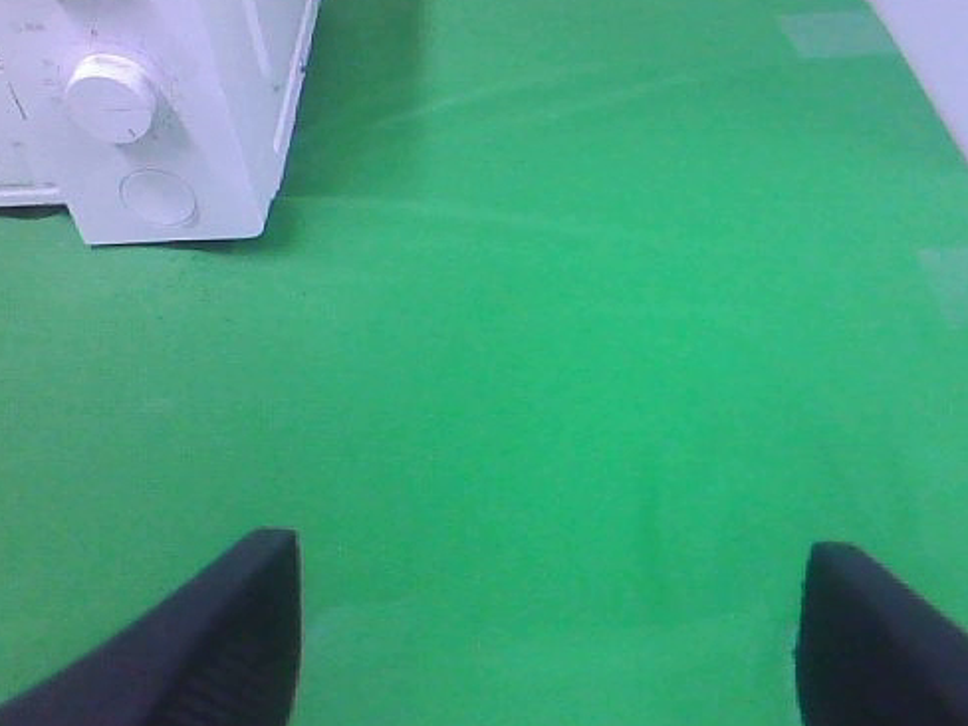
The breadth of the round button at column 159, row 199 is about 35 millimeters.
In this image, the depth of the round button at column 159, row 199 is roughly 495 millimeters.
